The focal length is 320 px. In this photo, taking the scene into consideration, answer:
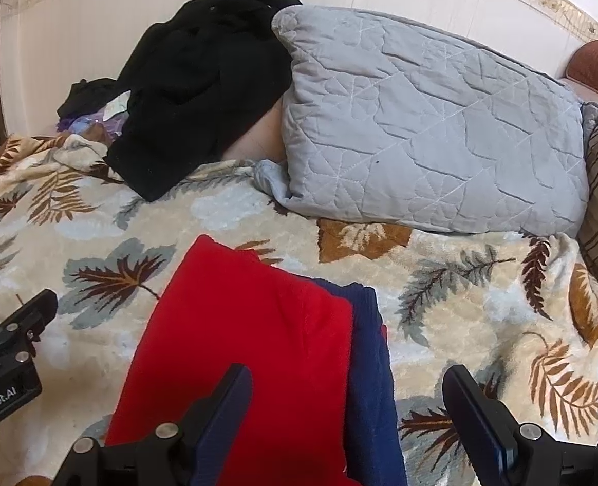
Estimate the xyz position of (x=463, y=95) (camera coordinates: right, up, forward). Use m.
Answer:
(0.242, 0.238, 0.403)

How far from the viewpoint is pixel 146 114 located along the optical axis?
0.47 metres

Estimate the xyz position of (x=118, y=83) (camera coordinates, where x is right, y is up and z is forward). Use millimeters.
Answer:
(-472, 417, 638)

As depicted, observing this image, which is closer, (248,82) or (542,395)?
(542,395)

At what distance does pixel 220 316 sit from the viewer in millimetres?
249

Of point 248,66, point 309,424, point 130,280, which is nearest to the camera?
point 309,424

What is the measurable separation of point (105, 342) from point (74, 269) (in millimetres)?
130

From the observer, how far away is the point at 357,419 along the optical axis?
18.2 centimetres

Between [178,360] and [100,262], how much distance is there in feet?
0.70

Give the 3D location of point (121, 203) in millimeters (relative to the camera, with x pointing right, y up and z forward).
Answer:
(-269, 66, 421)

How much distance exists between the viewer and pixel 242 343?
9.05 inches

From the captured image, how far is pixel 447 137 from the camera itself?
0.40 meters

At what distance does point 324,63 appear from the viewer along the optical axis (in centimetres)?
39.4

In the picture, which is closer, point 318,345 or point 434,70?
point 318,345

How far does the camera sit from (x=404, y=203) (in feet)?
1.29

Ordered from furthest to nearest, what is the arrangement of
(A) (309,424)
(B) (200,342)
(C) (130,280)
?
(C) (130,280) > (B) (200,342) > (A) (309,424)

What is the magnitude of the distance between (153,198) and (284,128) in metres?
0.22

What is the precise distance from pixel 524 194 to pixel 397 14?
551mm

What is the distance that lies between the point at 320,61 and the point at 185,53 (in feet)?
0.93

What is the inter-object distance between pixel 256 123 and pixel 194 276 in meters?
0.34

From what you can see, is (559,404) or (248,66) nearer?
(559,404)

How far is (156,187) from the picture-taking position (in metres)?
0.45

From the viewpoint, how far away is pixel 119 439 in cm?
14.8
